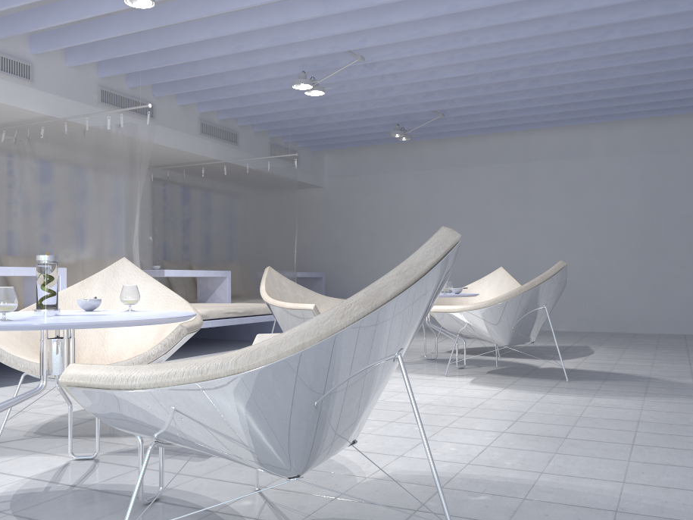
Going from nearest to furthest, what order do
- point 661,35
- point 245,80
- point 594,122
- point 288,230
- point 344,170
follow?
point 661,35, point 245,80, point 288,230, point 594,122, point 344,170

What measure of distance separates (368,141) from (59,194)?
15.0 ft

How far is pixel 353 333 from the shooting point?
4.31 ft

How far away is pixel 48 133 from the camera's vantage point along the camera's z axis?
6.17 meters

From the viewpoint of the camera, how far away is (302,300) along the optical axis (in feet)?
18.3

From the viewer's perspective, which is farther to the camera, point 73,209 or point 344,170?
point 344,170

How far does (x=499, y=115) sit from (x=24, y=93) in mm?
4838

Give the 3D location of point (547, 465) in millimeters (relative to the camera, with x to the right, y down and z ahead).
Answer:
(690, 705, 2297)

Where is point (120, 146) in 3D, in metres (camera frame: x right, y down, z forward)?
(-1.76, -0.88, 5.23)

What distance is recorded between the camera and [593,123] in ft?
27.0

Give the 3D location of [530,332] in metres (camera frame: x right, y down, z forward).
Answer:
(1.20, 0.47, 4.37)

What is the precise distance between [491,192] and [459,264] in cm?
102

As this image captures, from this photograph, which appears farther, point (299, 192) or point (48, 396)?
point (299, 192)

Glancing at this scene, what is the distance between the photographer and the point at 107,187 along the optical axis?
17.4ft

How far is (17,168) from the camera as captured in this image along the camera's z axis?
576 centimetres

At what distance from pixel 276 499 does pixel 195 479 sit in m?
0.35

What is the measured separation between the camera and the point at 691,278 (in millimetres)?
7723

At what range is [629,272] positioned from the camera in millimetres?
8010

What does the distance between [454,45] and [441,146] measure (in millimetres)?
3823

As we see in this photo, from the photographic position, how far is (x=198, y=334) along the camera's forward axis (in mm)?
7524

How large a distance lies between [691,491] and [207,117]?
639 centimetres

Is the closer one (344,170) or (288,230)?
(288,230)

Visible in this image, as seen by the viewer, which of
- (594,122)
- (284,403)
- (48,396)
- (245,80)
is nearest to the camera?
(284,403)
